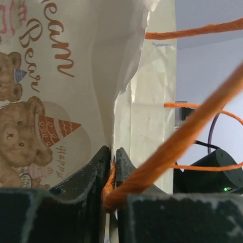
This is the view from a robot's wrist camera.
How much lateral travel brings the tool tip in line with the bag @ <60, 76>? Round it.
Something like 0.05 metres to the left.
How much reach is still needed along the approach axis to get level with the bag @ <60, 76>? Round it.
The bag @ <60, 76> is 0.07 metres ahead.
